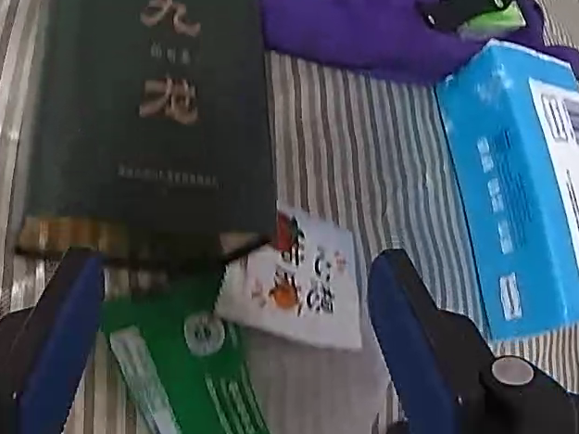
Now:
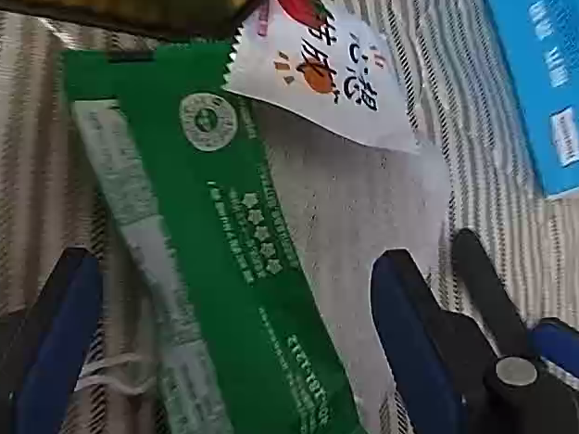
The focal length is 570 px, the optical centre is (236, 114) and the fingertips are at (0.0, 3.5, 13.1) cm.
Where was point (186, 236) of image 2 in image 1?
[188, 415]
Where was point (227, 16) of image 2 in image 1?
[218, 259]
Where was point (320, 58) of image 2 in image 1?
[288, 280]
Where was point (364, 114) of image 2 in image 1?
[322, 319]
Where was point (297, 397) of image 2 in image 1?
out of view
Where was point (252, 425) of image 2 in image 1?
out of view
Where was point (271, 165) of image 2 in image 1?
[249, 361]
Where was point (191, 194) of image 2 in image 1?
[192, 387]
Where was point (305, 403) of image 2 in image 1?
out of view
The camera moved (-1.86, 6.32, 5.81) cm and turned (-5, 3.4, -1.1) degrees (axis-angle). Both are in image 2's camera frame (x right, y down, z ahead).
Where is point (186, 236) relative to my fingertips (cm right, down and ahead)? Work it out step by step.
Match in image 1: (188, 415)
Lens distortion: too large to triangulate
Depth by eye ≈ 13.3 cm
Right of the camera = (x − centre x) × depth / focal length = (186 − 236) × 13.3 / 570 = -1.2 cm
Down from the camera = (y − centre y) × depth / focal length = (236 − 114) × 13.3 / 570 = 2.8 cm
From the fingertips = (right, down, depth) − fingertips = (-1.2, 2.8, 13.3) − (0.0, 3.5, 13.1) = (-1.2, -0.7, 0.2) cm
Between the fingers? yes
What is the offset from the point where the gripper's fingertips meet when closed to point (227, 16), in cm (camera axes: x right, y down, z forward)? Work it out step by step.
Match in image 1: (218, 259)
Lens distortion: small
With the camera's turn undone = (218, 259) rotated by (5, -3.4, 1.1) degrees = (182, 207)
Parallax in y = 207 − 16 = 191 px
Pixels from centre = 207 − 114 = 93 px
Depth = (focal length × move down − pixels from centre × move ahead) / parallax = (570 × 6.32 − 93 × 5.81) / 191 = (3602.4 − 540.33) / 191 = 3062.07 / 191 = 16.0 cm
Right of the camera = (x − centre x) × depth / focal length = (227 − 236) × 16.0 / 570 = -0.3 cm
Down from the camera = (y − centre y) × depth / focal length = (16 − 114) × 16.0 / 570 = -2.8 cm
From the fingertips = (right, down, depth) − fingertips = (-0.3, -2.8, 16.0) − (0.0, 3.5, 13.1) = (-0.3, -6.3, 2.9) cm
Between the fingers? no
